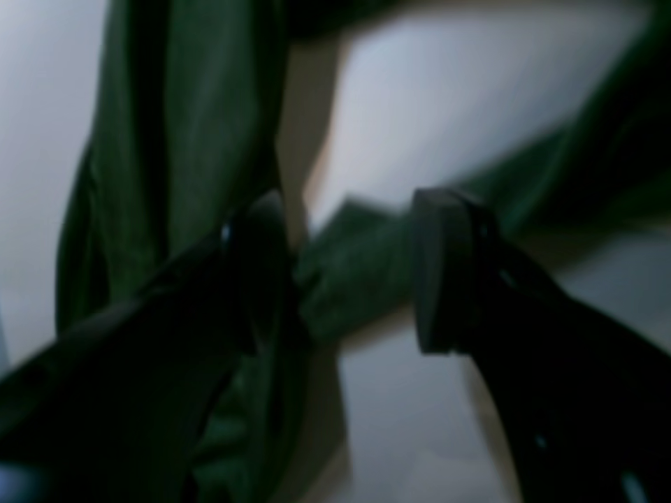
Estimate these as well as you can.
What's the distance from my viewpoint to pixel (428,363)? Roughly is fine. 15 centimeters
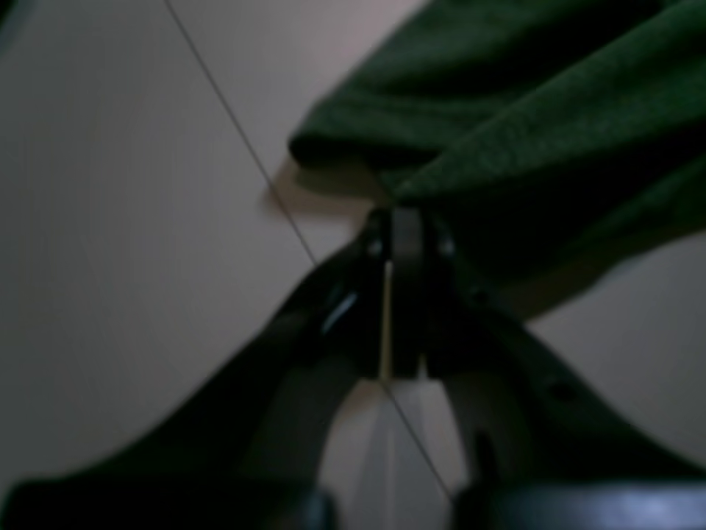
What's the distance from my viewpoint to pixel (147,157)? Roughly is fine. 20 centimeters
